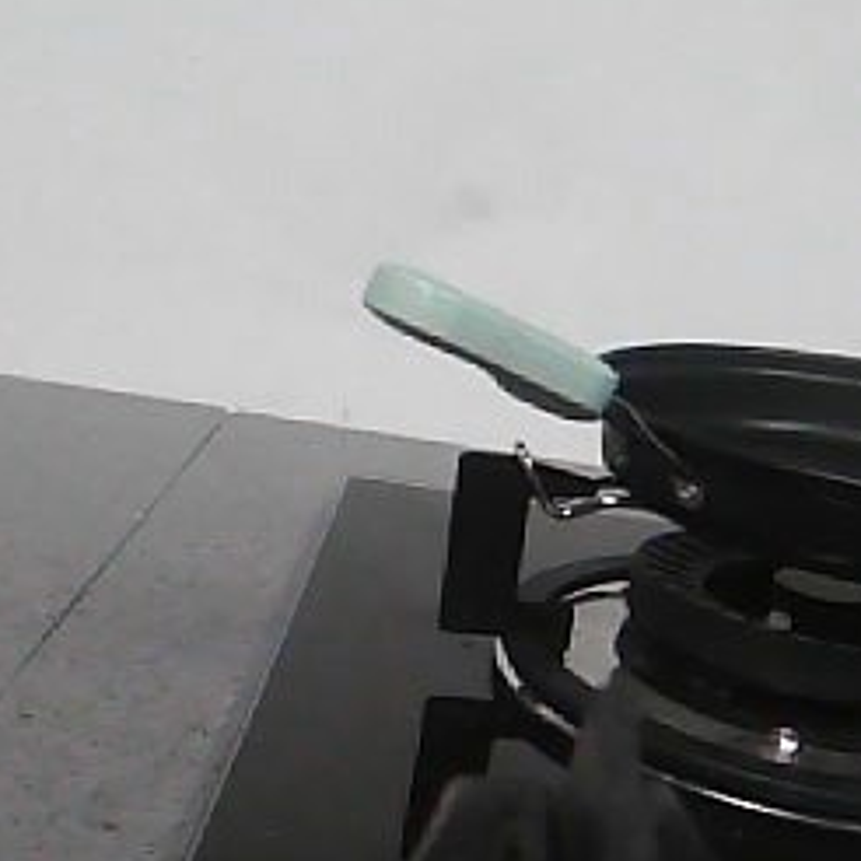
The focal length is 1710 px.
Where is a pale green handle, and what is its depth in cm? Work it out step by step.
Pixel: (547, 369)
Opposite edges: (369, 281), (610, 402)
Span in the image = √((610 − 369)² + (402 − 281)²) = 270 px
True span ≈ 6.3 cm
Distance = focal length × true span ÷ span in the image = 1710 × 6.3 ÷ 270 = 39.9 cm
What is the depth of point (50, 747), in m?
0.396
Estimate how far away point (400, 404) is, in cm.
74.0
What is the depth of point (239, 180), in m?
0.710
